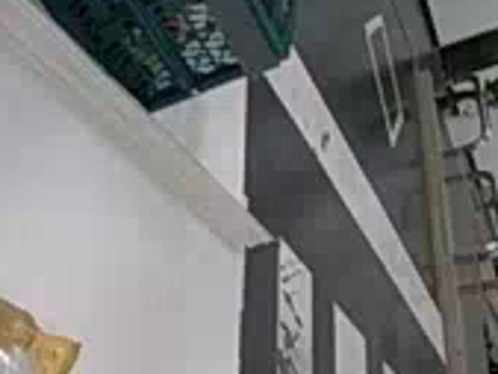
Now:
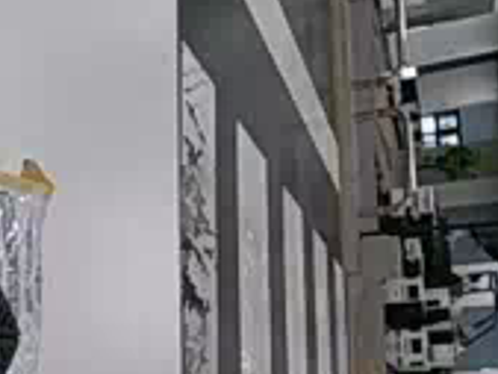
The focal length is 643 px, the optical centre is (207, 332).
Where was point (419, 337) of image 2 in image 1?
out of view
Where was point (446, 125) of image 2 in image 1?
out of view
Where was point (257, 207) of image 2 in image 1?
out of view
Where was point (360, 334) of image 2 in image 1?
out of view
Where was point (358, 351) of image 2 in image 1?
out of view
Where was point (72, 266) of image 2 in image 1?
out of view
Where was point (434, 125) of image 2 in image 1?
out of view
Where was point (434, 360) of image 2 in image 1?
out of view
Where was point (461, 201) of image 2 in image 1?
out of view
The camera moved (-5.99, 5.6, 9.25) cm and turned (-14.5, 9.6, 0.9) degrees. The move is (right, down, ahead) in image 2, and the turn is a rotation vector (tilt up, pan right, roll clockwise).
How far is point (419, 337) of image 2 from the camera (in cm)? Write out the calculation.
In image 1: out of view, so can't triangulate
Depth by eye: about 885.4 cm
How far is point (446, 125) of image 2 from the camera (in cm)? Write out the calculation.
In image 1: out of view, so can't triangulate
Depth by eye: about 1408.7 cm
